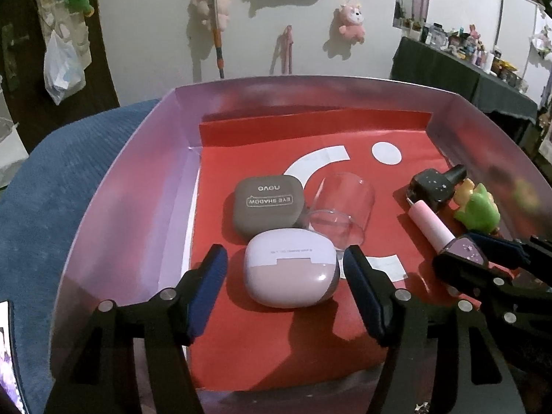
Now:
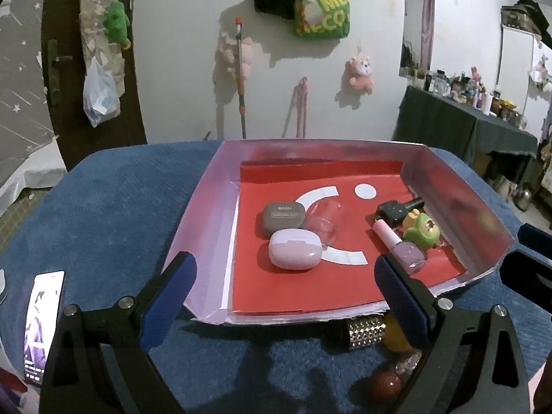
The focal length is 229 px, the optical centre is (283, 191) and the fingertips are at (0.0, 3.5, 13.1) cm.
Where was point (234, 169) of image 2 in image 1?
[193, 127]
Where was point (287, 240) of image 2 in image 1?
[277, 259]
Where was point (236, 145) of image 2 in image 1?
[193, 91]
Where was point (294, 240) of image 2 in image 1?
[289, 256]
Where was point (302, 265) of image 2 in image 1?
[306, 298]
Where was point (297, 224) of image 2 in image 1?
[292, 218]
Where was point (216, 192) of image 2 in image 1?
[166, 165]
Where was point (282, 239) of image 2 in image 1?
[267, 255]
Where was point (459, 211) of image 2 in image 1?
[496, 182]
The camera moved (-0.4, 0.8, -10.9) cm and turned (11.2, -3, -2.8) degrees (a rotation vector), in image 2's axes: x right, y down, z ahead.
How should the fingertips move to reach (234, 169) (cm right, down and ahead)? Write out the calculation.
In image 1: (193, 127)
Lens distortion: too large to triangulate
Depth ≈ 32.5 cm
Right of the camera = (x − centre x) × depth ÷ focal length = (234 − 283) × 32.5 ÷ 229 = -7.0 cm
Down from the camera = (y − centre y) × depth ÷ focal length = (169 − 191) × 32.5 ÷ 229 = -3.1 cm
Offset = (right, down, depth) − fingertips = (-7.0, -3.1, 32.5) − (0.0, 3.5, 13.1) = (-7.0, -6.6, 19.4) cm
Between the fingers? no
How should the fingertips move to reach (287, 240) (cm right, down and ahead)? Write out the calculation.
In image 1: (277, 259)
Lens distortion: small
Without the rotation = (277, 259) rotated by (-11.2, 3, 2.8) degrees = (284, 311)
Parallax in y = 311 − 240 = 71 px
Pixels from centre = 311 − 191 = 120 px
Depth = (focal length × move down − pixels from centre × move ahead) ÷ parallax = (229 × 0.8 − 120 × (-10.9)) ÷ 71 = (183.2 − (-1308)) ÷ 71 = 1491.2 ÷ 71 = 21.0 cm
Right of the camera = (x − centre x) × depth ÷ focal length = (287 − 283) × 21.0 ÷ 229 = 0.4 cm
Down from the camera = (y − centre y) × depth ÷ focal length = (240 − 191) × 21.0 ÷ 229 = 4.5 cm
Offset = (right, down, depth) − fingertips = (0.4, 4.5, 21.0) − (0.0, 3.5, 13.1) = (0.4, 1.0, 7.9) cm
Between the fingers? no
